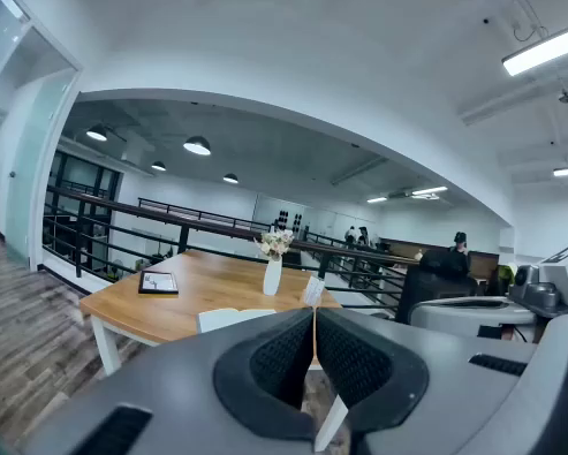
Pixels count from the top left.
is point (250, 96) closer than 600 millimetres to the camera No.
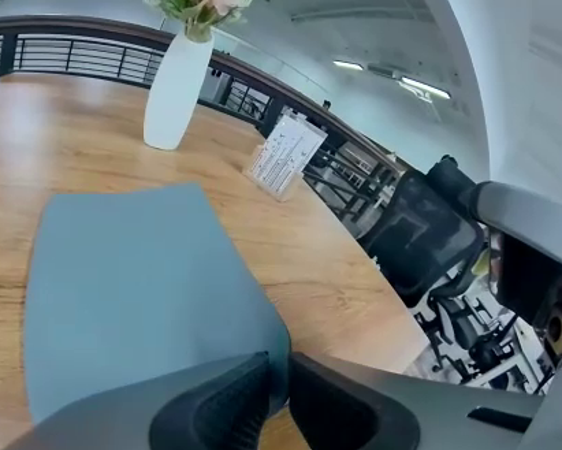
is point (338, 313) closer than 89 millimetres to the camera No.
